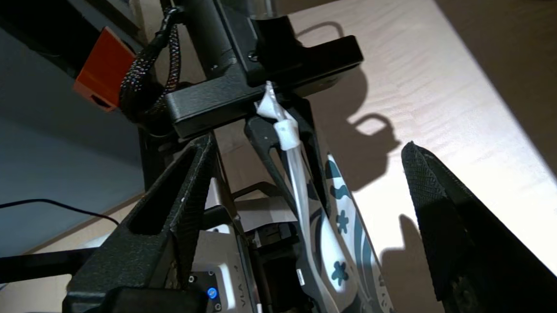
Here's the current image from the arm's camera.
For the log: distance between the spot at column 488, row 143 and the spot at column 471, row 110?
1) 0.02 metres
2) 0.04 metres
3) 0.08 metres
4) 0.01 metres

2) 0.04 metres

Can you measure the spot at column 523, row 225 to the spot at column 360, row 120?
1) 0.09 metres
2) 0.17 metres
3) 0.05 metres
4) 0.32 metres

2) 0.17 metres

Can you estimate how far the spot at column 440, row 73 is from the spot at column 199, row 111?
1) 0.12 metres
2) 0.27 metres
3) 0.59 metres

2) 0.27 metres

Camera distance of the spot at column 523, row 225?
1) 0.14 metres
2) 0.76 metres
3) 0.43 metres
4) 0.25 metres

4) 0.25 metres

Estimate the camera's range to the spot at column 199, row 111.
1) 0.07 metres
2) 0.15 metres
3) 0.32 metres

2) 0.15 metres

